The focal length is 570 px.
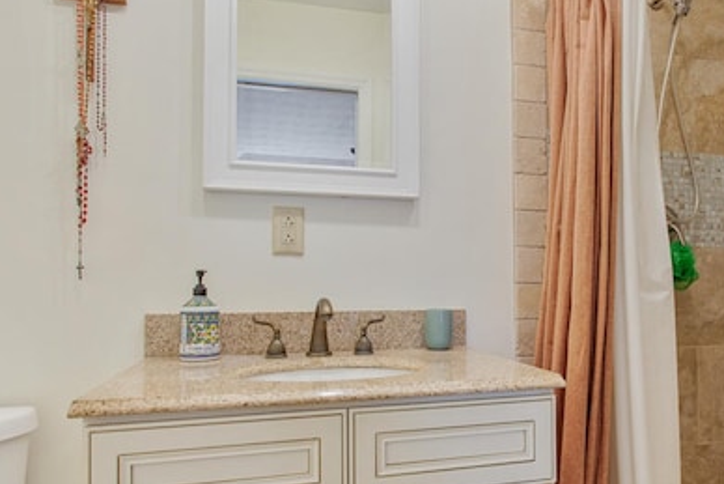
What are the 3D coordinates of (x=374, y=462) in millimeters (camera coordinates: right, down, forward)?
(23, 385, 974)

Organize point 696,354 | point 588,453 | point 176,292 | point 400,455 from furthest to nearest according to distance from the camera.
point 696,354 → point 176,292 → point 588,453 → point 400,455

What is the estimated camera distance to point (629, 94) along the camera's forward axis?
1.28m

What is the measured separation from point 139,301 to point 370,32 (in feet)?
2.97

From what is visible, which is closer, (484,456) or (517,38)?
(484,456)

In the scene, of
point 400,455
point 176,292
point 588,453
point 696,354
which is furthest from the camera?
point 696,354

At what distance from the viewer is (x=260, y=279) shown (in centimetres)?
151

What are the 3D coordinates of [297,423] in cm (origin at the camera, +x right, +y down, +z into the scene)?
(-10, 30, 96)

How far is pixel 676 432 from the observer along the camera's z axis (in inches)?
49.2

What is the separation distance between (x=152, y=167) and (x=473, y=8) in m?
0.97

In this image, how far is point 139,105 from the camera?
150 cm

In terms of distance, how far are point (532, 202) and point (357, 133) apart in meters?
0.54

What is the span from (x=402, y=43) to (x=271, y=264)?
2.25 ft

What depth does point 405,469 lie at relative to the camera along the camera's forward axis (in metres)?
0.98

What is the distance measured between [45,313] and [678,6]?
2.01 m

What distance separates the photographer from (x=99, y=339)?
4.70 ft

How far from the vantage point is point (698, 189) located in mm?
1817

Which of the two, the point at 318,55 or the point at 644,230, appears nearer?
the point at 644,230

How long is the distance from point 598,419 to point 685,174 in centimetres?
102

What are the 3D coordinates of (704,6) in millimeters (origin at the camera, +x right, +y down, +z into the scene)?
(1177, -808, 1873)

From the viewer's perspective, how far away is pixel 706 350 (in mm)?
1769

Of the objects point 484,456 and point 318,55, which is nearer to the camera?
point 484,456

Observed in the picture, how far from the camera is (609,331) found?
1265 millimetres
